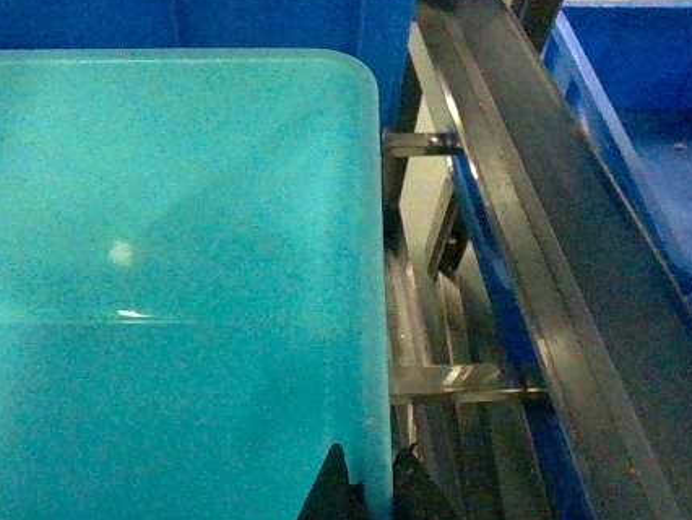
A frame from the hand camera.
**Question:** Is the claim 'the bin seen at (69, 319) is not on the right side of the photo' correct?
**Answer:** Yes

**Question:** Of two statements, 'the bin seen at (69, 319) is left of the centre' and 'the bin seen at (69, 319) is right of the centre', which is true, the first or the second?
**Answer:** The first

